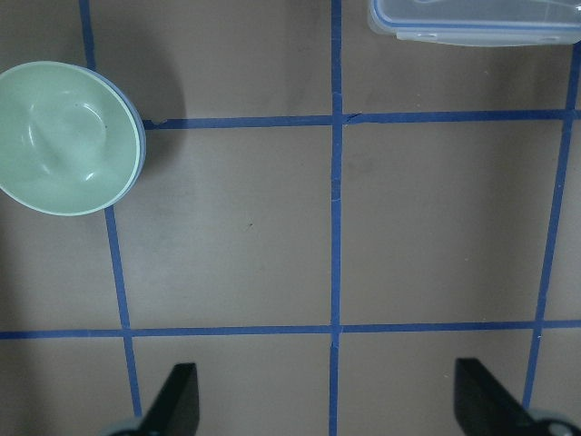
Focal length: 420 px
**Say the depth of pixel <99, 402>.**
Roughly 52.6 cm

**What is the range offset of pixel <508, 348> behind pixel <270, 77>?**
Roughly 8.0 cm

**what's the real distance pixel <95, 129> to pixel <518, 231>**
Roughly 46.2 cm

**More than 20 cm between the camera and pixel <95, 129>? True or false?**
True

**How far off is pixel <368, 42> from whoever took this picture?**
Roughly 41.3 cm

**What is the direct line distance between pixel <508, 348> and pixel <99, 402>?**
Roughly 50.6 cm

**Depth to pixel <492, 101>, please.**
Roughly 42.6 cm

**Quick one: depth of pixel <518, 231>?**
Roughly 46.1 cm

